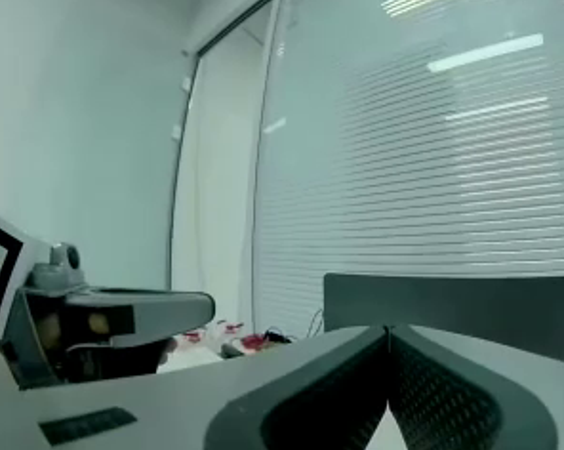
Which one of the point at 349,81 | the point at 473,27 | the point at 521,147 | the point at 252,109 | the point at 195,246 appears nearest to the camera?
the point at 521,147

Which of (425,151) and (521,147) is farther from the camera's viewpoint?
(425,151)

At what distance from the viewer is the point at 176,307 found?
0.213m

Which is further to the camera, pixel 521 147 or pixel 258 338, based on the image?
pixel 258 338

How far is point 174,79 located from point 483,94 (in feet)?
6.153

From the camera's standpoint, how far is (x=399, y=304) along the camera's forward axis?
58.1cm

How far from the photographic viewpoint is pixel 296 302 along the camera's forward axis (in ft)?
2.951

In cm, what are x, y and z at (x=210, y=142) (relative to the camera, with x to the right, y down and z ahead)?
(-39.0, -42.4, 156.5)

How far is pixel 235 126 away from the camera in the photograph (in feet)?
4.512

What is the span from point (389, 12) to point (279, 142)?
57.7 centimetres

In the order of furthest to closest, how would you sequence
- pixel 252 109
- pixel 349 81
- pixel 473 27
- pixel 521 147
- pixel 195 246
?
pixel 195 246, pixel 252 109, pixel 349 81, pixel 473 27, pixel 521 147

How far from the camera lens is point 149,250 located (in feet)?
5.664

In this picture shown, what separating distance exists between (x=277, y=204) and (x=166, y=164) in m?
1.088

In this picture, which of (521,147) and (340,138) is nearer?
(521,147)

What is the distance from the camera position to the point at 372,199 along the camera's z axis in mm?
711

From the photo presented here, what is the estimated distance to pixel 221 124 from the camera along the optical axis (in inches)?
58.66

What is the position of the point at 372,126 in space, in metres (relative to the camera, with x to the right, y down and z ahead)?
(0.233, -0.266, 0.726)

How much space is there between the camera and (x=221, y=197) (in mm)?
1406

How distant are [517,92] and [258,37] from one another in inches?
50.80

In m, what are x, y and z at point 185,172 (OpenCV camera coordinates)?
(-0.567, -0.290, 1.755)

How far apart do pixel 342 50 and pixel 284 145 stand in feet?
1.245

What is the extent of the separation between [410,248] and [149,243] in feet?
4.995

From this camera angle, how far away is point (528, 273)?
1.352 ft
